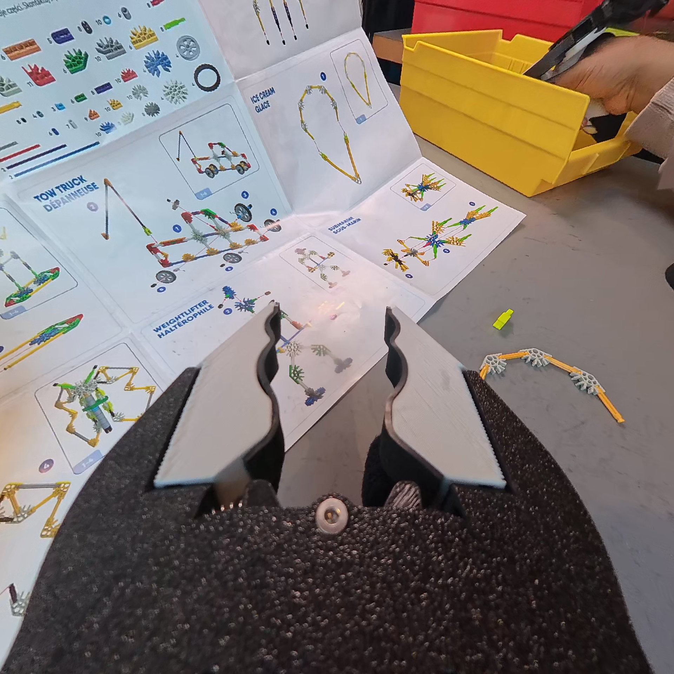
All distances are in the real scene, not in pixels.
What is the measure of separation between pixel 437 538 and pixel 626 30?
3.808ft

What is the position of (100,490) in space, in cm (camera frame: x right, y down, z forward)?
(-5.0, 3.2, 5.9)

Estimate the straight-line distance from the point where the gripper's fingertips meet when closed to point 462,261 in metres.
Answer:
0.18

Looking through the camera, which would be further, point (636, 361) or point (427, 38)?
point (427, 38)

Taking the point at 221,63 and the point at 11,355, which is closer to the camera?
the point at 11,355

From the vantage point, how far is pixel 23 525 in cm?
13.8

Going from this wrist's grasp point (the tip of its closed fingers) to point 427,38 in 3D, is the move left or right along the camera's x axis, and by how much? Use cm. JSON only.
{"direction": "right", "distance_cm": 13.2}

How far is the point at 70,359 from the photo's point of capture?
192 millimetres

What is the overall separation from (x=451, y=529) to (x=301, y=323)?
0.18 metres

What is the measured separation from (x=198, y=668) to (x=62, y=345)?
240 millimetres

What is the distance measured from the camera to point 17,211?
206 mm

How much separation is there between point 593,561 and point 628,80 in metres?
0.50

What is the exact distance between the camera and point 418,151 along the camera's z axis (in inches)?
13.87

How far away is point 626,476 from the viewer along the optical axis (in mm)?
168

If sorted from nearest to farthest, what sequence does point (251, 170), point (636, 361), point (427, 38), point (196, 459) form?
point (196, 459) < point (636, 361) < point (251, 170) < point (427, 38)

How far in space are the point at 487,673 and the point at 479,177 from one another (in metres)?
0.47

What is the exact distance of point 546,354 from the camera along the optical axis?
212 mm

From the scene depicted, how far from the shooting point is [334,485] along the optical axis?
0.16 metres

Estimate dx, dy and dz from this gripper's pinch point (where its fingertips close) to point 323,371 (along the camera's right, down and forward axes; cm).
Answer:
(-1.0, 3.9, 4.7)

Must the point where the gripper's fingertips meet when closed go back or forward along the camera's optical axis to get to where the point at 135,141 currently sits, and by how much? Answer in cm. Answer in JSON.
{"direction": "forward", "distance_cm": 6.6}

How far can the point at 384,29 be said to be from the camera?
2.32 metres

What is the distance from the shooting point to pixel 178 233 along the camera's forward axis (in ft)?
0.84

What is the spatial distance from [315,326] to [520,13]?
65.1 cm

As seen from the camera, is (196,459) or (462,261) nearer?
(196,459)

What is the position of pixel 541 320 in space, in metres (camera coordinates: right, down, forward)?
(0.171, -0.014, 0.237)

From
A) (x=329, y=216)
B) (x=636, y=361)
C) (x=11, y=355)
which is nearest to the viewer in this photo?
(x=11, y=355)

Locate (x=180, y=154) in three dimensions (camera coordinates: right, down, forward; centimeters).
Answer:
(-13.2, -15.3, 23.8)
